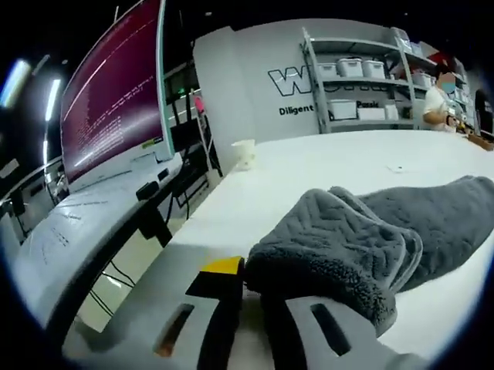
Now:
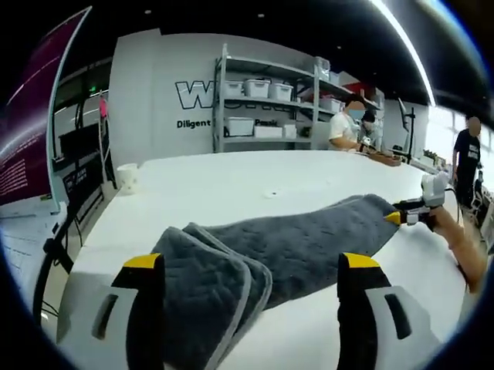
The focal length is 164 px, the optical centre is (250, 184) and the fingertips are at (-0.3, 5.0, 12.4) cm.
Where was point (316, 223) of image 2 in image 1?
[446, 198]
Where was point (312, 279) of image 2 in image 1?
[451, 254]
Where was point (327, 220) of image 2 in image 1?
[453, 196]
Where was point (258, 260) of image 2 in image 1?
[406, 228]
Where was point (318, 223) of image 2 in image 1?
[447, 197]
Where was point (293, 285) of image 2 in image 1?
[438, 258]
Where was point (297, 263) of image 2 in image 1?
[440, 235]
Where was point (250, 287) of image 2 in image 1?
[405, 250]
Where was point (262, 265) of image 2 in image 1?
[412, 231]
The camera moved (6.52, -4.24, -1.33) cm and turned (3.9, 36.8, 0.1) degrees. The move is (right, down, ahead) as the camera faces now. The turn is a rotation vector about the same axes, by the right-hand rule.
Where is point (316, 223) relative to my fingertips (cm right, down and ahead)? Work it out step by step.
Same point in image 1: (446, 198)
Lens distortion: too large to triangulate
Depth ≈ 30.3 cm
Right of the camera ≈ 13.3 cm
Down from the camera ≈ 7.8 cm
From the fingertips = (right, down, depth) − fingertips = (13.3, 7.8, 30.3) − (-0.3, 5.0, 12.4) = (13.6, 2.8, 17.9) cm
Between the fingers? no
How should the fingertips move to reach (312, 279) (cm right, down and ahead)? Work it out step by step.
Same point in image 1: (451, 254)
Lens distortion: too large to triangulate
Depth ≈ 18.4 cm
Right of the camera ≈ 8.4 cm
Down from the camera ≈ 12.8 cm
From the fingertips = (right, down, depth) − fingertips = (8.4, 12.8, 18.4) − (-0.3, 5.0, 12.4) = (8.7, 7.8, 6.0) cm
Between the fingers? no
